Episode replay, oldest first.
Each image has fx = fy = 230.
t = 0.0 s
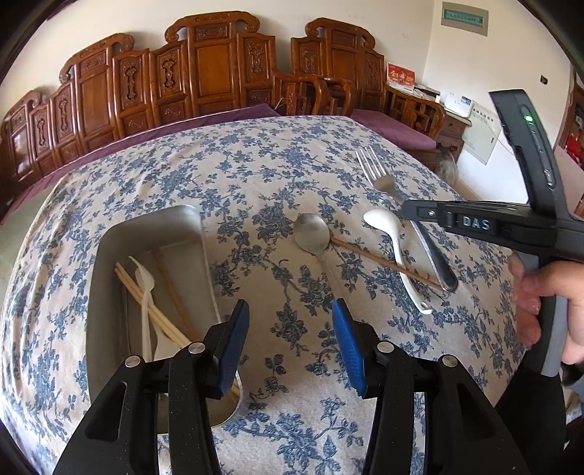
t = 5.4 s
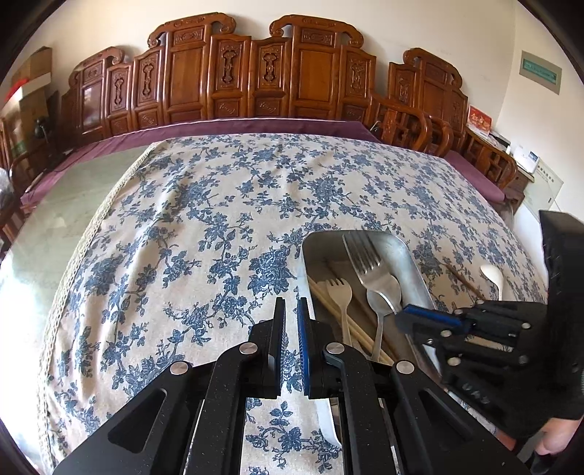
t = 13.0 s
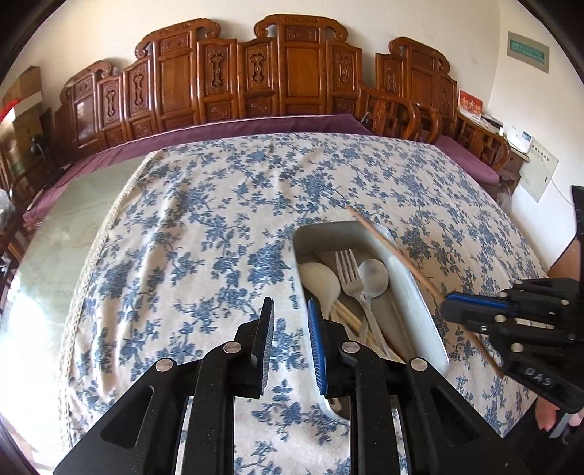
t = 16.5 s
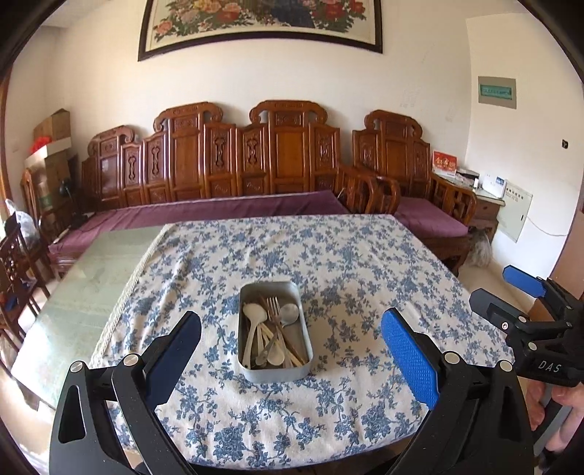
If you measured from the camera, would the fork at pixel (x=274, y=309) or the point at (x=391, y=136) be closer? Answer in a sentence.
Of the fork at pixel (x=274, y=309) and the point at (x=391, y=136), the one in front from the camera's view is the fork at pixel (x=274, y=309).
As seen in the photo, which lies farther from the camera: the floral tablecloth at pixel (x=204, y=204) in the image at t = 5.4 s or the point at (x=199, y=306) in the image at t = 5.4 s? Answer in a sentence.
Checking the floral tablecloth at pixel (x=204, y=204) in the image at t = 5.4 s against the point at (x=199, y=306) in the image at t = 5.4 s, the farther from the camera turns out to be the floral tablecloth at pixel (x=204, y=204) in the image at t = 5.4 s.
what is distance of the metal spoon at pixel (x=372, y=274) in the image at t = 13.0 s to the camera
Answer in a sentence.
The camera is separated from the metal spoon at pixel (x=372, y=274) in the image at t = 13.0 s by 261 mm.
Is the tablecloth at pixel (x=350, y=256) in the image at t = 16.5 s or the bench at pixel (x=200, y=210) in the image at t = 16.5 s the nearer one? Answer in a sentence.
For the tablecloth at pixel (x=350, y=256) in the image at t = 16.5 s versus the bench at pixel (x=200, y=210) in the image at t = 16.5 s, closer to the camera is the tablecloth.
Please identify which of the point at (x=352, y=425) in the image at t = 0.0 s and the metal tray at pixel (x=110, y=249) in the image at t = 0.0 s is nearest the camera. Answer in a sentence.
For the point at (x=352, y=425) in the image at t = 0.0 s versus the metal tray at pixel (x=110, y=249) in the image at t = 0.0 s, closer to the camera is the point at (x=352, y=425) in the image at t = 0.0 s.
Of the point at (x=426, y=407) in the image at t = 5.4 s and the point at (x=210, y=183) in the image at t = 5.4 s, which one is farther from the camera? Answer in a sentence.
Comparing how far the point at (x=210, y=183) in the image at t = 5.4 s and the point at (x=426, y=407) in the image at t = 5.4 s are from the camera, the farther is the point at (x=210, y=183) in the image at t = 5.4 s.
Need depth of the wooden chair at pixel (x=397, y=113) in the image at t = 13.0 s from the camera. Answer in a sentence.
The depth of the wooden chair at pixel (x=397, y=113) in the image at t = 13.0 s is 776 mm.
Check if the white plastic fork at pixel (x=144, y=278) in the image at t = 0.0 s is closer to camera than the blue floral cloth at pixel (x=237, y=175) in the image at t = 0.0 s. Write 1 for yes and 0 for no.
1
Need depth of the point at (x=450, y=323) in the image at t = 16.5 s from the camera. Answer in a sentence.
The point at (x=450, y=323) in the image at t = 16.5 s has a depth from the camera of 428 mm.
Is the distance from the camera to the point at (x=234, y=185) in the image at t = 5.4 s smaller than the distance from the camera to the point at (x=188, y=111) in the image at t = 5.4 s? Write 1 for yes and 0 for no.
1
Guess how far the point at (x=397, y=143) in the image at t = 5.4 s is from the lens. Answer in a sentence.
The point at (x=397, y=143) in the image at t = 5.4 s appears at a camera distance of 862 mm.
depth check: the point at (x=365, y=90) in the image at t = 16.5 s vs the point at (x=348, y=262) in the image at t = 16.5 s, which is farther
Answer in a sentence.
Of the point at (x=365, y=90) in the image at t = 16.5 s and the point at (x=348, y=262) in the image at t = 16.5 s, the one sitting further away is the point at (x=365, y=90) in the image at t = 16.5 s.
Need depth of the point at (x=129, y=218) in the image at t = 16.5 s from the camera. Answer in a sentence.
The image puts the point at (x=129, y=218) in the image at t = 16.5 s at a depth of 1166 mm.
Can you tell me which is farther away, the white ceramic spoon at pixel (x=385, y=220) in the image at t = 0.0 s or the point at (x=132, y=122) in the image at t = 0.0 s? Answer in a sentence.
Ranking the white ceramic spoon at pixel (x=385, y=220) in the image at t = 0.0 s and the point at (x=132, y=122) in the image at t = 0.0 s by depth, the farther comes out as the point at (x=132, y=122) in the image at t = 0.0 s.
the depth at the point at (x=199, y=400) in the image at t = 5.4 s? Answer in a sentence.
Relative to the camera, the point at (x=199, y=400) in the image at t = 5.4 s sits at a depth of 63 mm.
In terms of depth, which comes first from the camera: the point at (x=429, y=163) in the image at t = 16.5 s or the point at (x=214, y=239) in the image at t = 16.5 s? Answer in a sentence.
Depth-wise, of the point at (x=429, y=163) in the image at t = 16.5 s and the point at (x=214, y=239) in the image at t = 16.5 s, the nearer is the point at (x=214, y=239) in the image at t = 16.5 s.
